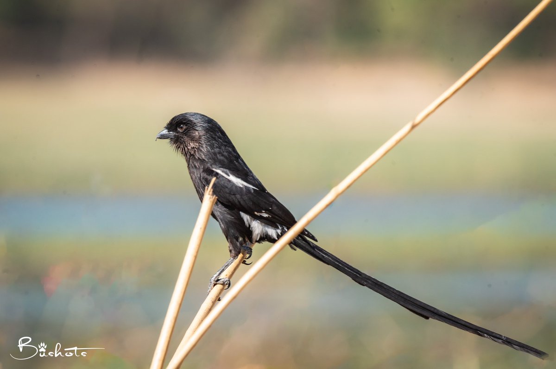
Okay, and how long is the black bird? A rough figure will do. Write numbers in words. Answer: forty-three centimetres
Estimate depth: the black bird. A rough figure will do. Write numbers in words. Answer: eighty centimetres
